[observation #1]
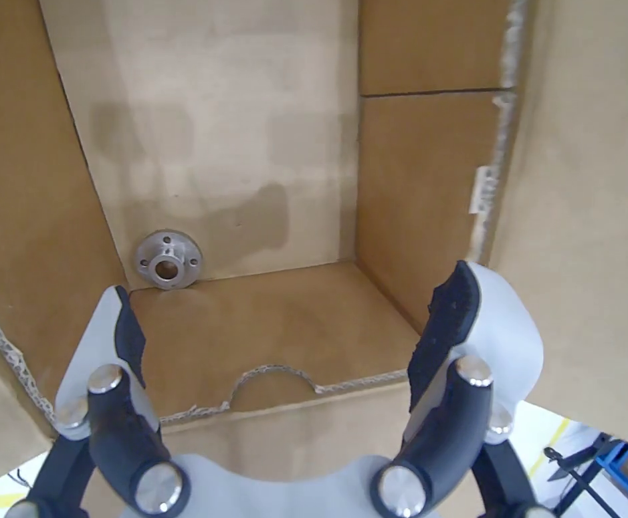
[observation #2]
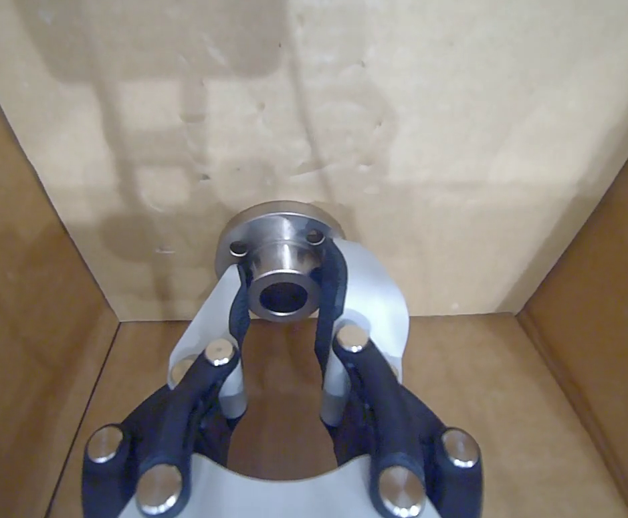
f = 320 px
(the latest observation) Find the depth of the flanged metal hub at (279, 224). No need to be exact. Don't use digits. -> twelve centimetres
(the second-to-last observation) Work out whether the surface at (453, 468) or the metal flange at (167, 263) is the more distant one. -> the metal flange at (167, 263)
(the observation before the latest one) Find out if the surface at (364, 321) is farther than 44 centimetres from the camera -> no
